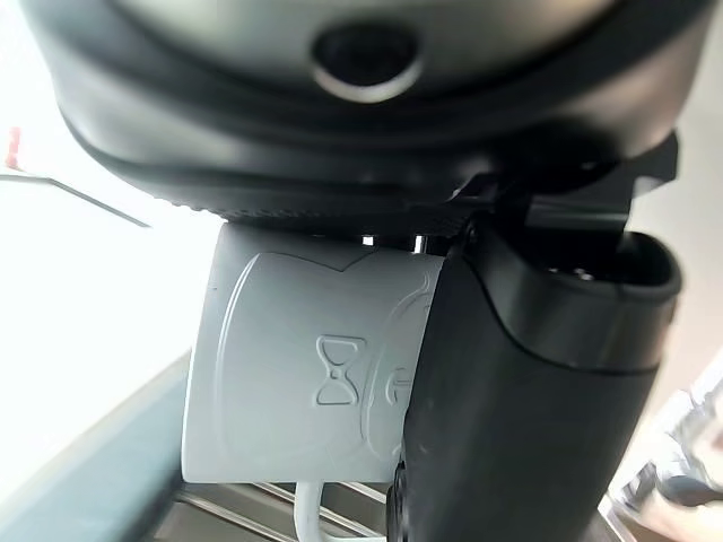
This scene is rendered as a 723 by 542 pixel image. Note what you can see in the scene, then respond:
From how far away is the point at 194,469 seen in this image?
82 millimetres

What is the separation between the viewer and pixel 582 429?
0.064 metres

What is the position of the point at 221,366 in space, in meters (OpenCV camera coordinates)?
(-0.036, 0.019, 0.079)

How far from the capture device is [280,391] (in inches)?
3.21

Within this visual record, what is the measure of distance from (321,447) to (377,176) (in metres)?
0.067

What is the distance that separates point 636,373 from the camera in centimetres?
6.0

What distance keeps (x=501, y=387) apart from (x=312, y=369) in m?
0.043

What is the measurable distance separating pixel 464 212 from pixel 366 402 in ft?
0.169

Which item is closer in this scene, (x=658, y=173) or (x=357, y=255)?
(x=658, y=173)

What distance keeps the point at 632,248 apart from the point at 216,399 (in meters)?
0.093

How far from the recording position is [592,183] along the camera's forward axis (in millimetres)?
58

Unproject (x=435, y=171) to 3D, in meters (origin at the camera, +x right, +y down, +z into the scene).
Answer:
(0.009, -0.018, 0.055)

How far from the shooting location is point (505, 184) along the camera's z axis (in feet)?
0.199

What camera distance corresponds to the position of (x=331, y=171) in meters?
0.055

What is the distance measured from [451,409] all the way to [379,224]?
0.144ft

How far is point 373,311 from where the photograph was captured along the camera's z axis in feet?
0.269

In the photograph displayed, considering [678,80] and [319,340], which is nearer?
[678,80]

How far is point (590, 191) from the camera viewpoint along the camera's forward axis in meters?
0.058

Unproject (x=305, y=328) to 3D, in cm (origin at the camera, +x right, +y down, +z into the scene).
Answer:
(-1.7, 1.0, 7.9)

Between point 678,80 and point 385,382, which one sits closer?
point 678,80
